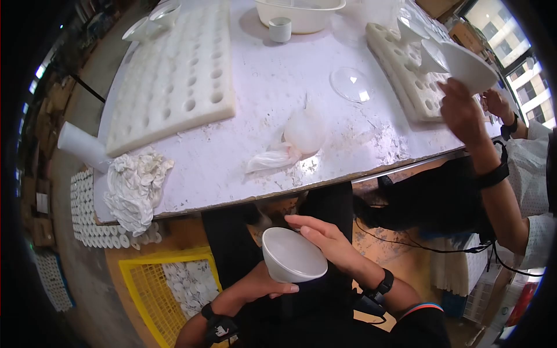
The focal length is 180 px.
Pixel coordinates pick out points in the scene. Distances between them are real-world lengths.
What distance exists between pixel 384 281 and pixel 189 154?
1.441ft

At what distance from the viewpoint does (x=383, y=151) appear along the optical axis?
35.6cm

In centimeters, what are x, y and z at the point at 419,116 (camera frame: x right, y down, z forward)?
(32.5, -14.2, 34.0)

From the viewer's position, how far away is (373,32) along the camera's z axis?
1.221 feet

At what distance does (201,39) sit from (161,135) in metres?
0.296

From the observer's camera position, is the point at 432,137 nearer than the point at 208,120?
No

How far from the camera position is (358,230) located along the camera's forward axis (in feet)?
3.466

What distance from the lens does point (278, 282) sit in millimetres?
257

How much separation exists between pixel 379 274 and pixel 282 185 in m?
0.240

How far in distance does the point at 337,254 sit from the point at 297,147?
189 mm

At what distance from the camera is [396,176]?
1168 millimetres

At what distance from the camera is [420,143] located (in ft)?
1.228

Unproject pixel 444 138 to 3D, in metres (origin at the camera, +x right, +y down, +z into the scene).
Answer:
(0.489, -0.109, 0.389)

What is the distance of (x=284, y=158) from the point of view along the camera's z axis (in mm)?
308

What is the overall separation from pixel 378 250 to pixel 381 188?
0.444 m

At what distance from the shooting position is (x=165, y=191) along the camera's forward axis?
0.303 metres

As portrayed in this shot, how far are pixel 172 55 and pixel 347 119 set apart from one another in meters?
0.487

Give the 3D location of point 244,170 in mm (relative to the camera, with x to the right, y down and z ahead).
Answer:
(-82, -5, 322)

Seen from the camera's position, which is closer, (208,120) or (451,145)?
(208,120)

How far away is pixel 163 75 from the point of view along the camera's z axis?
31.3 cm
